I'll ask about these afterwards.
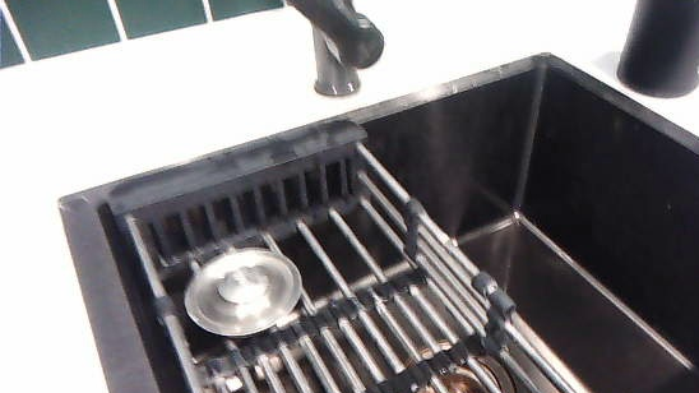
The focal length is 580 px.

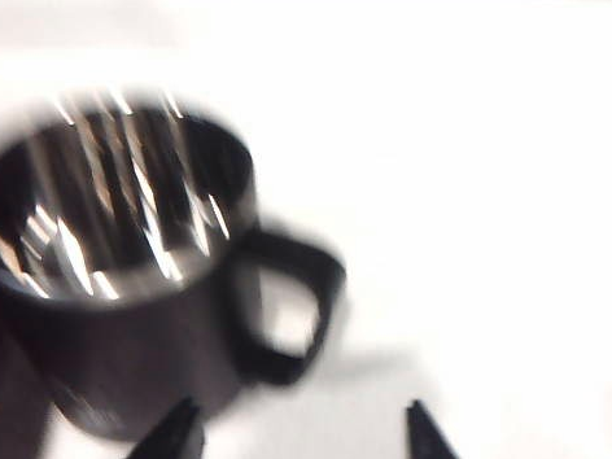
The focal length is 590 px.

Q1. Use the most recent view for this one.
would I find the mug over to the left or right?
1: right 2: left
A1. 2: left

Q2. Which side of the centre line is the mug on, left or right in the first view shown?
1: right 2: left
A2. 1: right

